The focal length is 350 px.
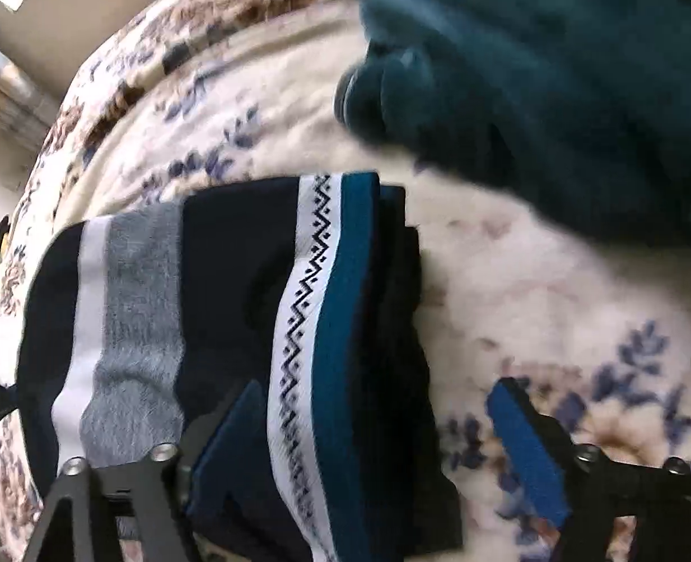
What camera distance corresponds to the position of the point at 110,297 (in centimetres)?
19.6

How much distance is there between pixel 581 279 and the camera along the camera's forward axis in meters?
0.20

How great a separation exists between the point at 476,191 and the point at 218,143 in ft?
0.89

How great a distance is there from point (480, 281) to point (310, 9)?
1.421 ft

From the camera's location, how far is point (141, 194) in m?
0.36

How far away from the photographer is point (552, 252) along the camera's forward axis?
0.21 m

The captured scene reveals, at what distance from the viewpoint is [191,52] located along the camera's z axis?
43.0 cm

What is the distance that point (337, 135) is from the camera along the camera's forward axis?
0.29m

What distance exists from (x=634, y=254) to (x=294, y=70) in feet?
1.25

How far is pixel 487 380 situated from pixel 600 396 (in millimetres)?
80

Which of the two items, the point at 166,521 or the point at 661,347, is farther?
the point at 661,347

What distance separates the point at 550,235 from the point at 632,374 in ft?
0.38

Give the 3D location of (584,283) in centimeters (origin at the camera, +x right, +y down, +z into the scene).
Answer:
(16.0, 0.1, 19.3)

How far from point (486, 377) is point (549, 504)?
14.9cm

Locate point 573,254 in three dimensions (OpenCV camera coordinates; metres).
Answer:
(0.156, -0.019, 0.200)

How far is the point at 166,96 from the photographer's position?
0.42 m

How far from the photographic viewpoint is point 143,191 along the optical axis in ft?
1.18

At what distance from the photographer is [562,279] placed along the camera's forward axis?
0.20 m

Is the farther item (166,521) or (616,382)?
(616,382)

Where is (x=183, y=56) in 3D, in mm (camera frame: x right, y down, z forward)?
(-275, -363, 434)

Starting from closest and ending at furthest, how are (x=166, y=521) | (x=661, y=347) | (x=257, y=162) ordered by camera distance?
1. (x=166, y=521)
2. (x=661, y=347)
3. (x=257, y=162)

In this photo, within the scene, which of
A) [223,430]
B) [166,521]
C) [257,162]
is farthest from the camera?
[257,162]
